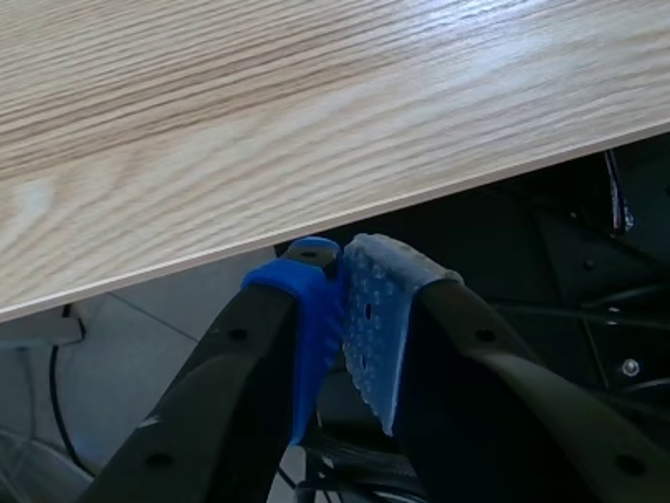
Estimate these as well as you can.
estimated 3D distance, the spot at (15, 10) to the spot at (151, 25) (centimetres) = 4
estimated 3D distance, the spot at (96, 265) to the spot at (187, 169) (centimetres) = 4
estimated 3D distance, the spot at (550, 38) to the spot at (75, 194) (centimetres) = 14
